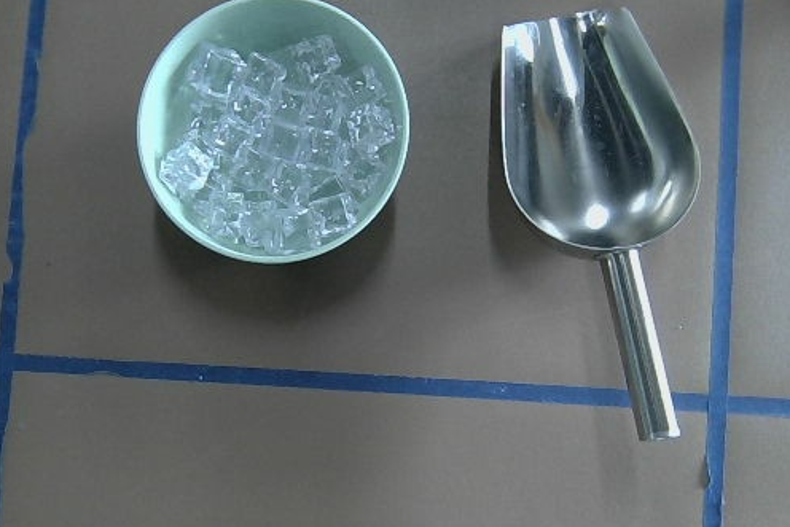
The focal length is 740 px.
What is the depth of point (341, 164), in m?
0.381
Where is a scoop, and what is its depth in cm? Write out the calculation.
Location: (601, 155)
Edges: (560, 245), (698, 183)
Apparent size = √((698 − 560)² + (245 − 183)²) = 151 px
Physical size ≈ 7.6 cm
Distance = focal length × physical size / apparent size = 740 × 7.6 / 151 = 37.2 cm
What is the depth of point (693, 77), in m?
0.416
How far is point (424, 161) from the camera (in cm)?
41.8
